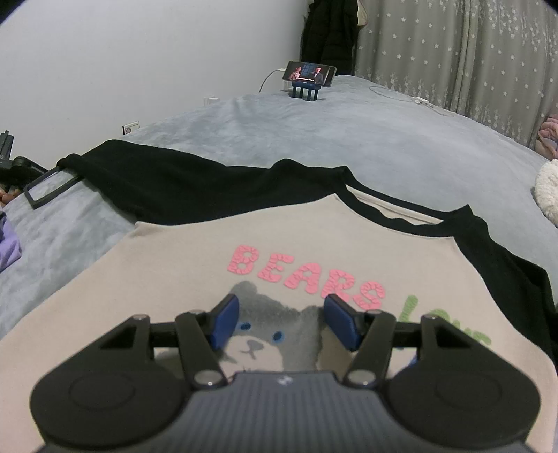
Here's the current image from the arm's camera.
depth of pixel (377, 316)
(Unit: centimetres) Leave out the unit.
9.3
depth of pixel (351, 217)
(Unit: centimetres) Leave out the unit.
23.3
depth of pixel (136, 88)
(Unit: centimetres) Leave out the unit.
86.0
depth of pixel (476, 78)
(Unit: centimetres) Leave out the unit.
134.5
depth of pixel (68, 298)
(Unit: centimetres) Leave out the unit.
14.2
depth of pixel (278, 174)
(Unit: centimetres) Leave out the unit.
27.4
